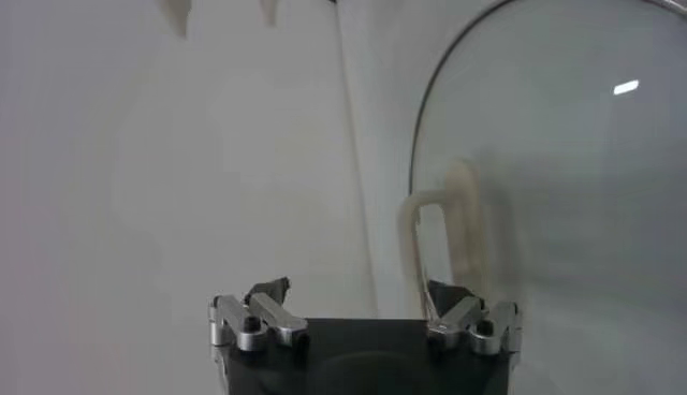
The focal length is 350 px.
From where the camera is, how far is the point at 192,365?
518 mm

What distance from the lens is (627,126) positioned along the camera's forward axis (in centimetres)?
14.9

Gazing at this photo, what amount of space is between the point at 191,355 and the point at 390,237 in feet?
1.13

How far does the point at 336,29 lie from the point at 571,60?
0.46m

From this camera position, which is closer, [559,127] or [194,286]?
[559,127]

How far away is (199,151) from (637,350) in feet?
1.73

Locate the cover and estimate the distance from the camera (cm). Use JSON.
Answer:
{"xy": [559, 203], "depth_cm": 18.7}

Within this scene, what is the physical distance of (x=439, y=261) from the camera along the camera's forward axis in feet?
1.08

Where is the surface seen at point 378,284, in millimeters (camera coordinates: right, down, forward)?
(50, 130, 535)

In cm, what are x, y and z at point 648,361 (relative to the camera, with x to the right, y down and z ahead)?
(13.5, 7.2, 15.6)

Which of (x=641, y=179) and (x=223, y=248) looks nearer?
(x=641, y=179)

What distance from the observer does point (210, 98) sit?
532 mm

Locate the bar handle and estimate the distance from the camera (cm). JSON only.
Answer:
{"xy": [441, 232], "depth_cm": 31.7}

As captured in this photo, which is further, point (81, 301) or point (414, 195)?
point (81, 301)

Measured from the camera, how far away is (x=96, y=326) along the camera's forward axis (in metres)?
0.50

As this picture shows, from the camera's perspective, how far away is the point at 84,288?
499 millimetres

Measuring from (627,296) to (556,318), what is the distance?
48 millimetres

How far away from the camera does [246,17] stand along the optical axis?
536 millimetres

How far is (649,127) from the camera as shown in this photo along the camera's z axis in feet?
0.46
